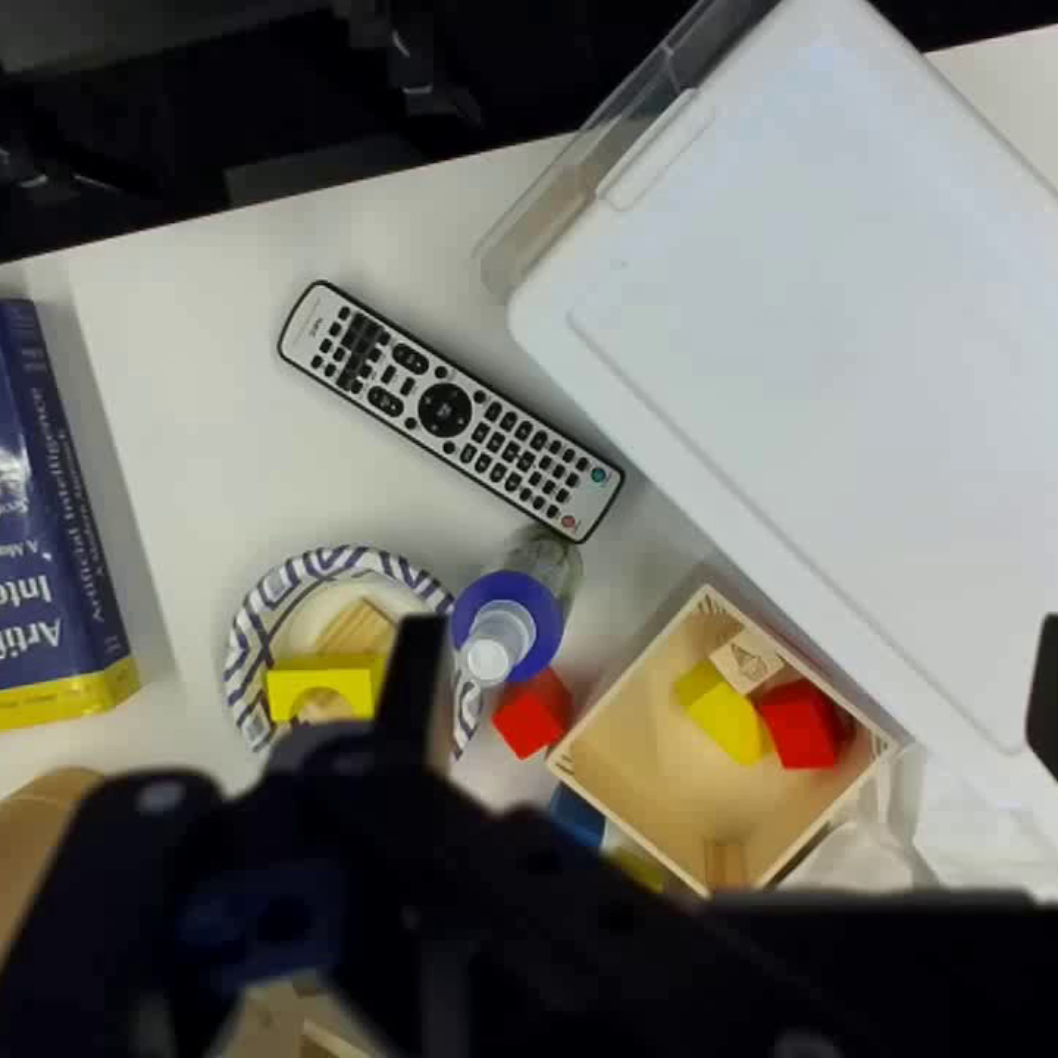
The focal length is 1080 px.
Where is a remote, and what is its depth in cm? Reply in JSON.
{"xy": [450, 413], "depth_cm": 60.3}
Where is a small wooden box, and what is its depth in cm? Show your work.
Location: (667, 750)
Endpoints: (626, 667), (818, 838)
Apparent size = √((818 − 626)² + (838 − 667)²) = 257 px
Physical size ≈ 14.1 cm
Depth = focal length × physical size ÷ apparent size = 1080 × 14.1 ÷ 257 = 59.3 cm
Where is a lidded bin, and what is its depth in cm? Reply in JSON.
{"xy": [923, 369], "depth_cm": 48.1}
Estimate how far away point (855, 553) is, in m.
0.497
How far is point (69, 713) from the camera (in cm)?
63.1
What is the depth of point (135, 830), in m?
0.102
